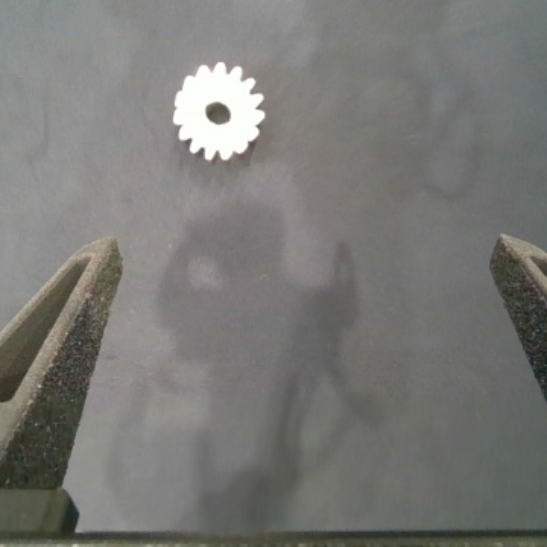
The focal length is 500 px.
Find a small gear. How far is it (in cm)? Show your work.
Position in the image: (218, 116)
Edge pixels: (214, 66), (222, 158)
Span in pixels = √((222 − 214)² + (158 − 66)²) = 92 px
Real span ≈ 5.0 cm
Depth = focal length × real span / span in pixels = 500 × 5.0 / 92 = 27.2 cm
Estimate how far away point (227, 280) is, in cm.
31.9
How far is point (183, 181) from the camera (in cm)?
30.8
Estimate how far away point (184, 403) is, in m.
0.330
